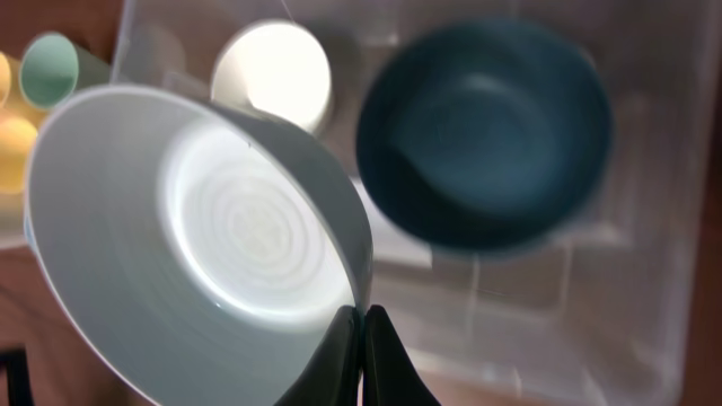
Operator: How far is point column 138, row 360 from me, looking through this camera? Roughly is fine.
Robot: 14 cm.
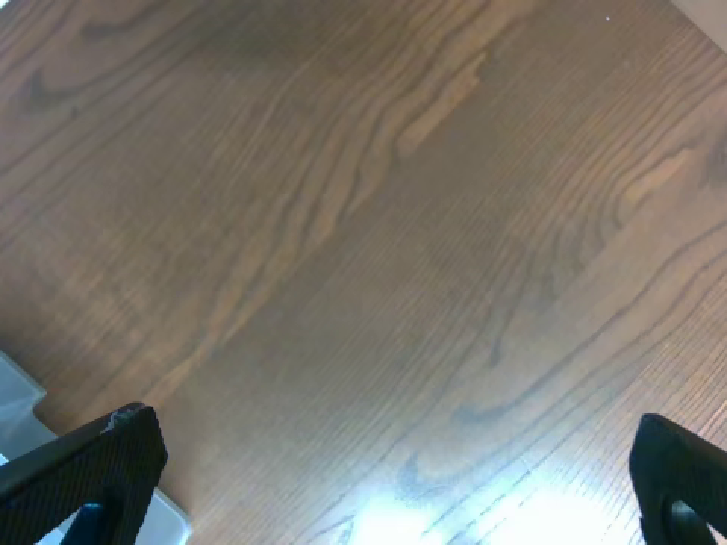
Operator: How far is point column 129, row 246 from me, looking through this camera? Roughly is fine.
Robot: 43 cm.
